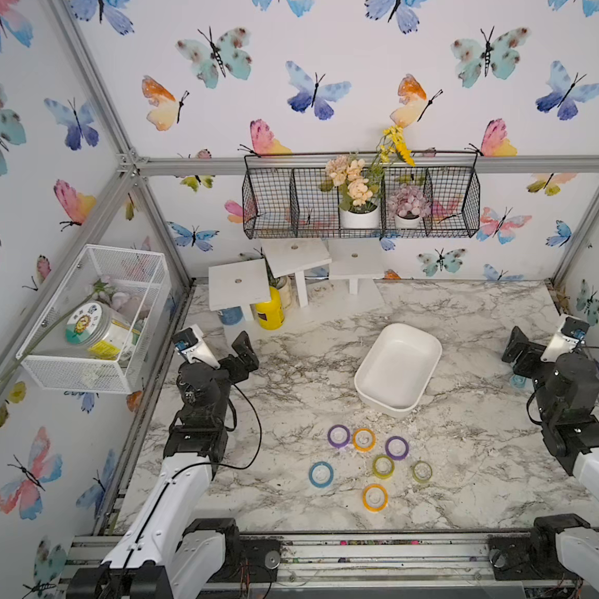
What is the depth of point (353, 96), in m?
0.863
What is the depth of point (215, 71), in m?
0.817
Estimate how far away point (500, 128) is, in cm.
91.8
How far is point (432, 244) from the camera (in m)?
1.189
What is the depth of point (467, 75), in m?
0.830
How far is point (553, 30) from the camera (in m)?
0.767
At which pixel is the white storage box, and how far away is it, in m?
(396, 374), 1.024 m
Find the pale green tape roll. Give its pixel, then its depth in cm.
(422, 470), 86.4 cm
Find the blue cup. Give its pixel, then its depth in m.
(233, 316), 1.077 m
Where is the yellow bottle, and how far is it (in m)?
(269, 315), 1.040 m
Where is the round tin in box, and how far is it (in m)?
(91, 323), 0.642 m
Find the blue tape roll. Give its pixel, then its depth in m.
(311, 479), 0.850 m
